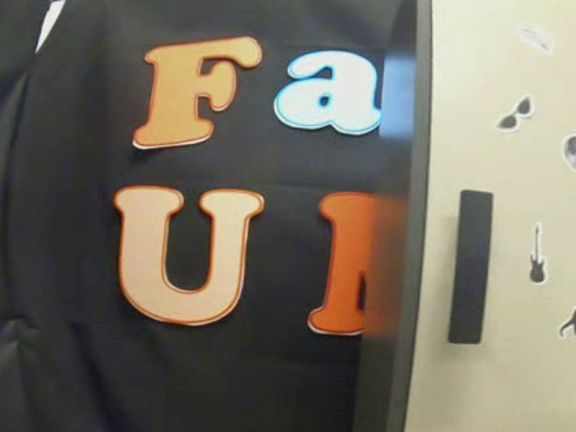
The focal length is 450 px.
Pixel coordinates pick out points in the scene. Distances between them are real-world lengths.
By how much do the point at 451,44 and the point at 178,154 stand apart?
76.7cm

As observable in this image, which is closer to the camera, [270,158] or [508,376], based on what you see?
[508,376]

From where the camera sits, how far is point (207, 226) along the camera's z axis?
1019 millimetres

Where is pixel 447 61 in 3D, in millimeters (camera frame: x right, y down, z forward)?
(161, -193, 426)

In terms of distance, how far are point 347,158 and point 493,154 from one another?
61.7 cm

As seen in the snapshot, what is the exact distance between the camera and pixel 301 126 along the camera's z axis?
104.1 centimetres

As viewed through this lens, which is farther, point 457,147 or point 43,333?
point 43,333

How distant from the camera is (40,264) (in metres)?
1.039

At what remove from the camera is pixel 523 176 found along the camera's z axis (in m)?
0.395

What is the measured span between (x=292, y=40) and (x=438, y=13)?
0.725 m

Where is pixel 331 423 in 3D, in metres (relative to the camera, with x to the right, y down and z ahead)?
(0.087, 0.535, 0.913)

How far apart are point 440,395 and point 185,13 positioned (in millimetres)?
1247

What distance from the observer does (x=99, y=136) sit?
1.089m

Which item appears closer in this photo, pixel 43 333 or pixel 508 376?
pixel 508 376

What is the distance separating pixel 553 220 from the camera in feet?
1.262

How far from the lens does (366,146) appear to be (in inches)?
39.85

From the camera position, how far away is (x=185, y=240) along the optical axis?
1.019 metres

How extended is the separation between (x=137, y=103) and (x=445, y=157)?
922 millimetres

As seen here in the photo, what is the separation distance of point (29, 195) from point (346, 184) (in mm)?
841

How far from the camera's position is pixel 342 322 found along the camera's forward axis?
94.8cm

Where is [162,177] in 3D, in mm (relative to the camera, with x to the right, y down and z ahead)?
(-307, -111, 1053)
